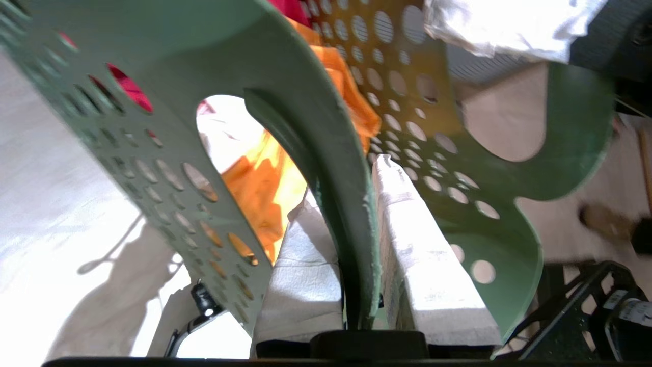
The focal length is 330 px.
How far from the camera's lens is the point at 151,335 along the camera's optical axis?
2.158 feet

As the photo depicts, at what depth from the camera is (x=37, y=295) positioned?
60.0 centimetres

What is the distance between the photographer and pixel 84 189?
0.661 meters

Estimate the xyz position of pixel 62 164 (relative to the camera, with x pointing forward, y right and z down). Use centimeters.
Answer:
(65.4, -52.2, -3.6)

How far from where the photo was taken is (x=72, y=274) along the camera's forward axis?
626 millimetres

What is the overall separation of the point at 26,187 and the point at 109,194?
135 millimetres

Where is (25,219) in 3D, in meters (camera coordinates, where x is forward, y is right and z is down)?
(0.614, -0.560, 0.070)

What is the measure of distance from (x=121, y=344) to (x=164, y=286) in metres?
0.126

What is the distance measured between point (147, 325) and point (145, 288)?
0.237ft

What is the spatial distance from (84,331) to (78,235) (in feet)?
0.595

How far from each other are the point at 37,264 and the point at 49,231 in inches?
2.44

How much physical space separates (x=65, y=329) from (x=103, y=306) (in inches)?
2.60

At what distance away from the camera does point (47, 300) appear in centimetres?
60.4

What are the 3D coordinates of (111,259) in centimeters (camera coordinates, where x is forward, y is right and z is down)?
(65.6, -42.7, 15.3)

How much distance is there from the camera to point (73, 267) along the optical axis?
2.062 feet

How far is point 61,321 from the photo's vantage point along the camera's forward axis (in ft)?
1.988

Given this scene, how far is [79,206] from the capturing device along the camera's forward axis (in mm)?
652

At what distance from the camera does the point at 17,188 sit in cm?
61.8
